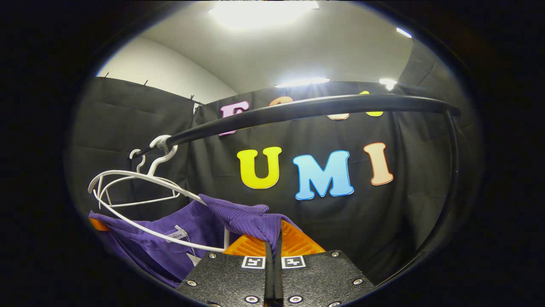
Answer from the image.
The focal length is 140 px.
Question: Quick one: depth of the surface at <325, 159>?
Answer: Around 0.80m

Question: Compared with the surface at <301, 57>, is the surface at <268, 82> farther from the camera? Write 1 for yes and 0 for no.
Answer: 1

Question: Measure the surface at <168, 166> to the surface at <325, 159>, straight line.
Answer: Around 1.16m

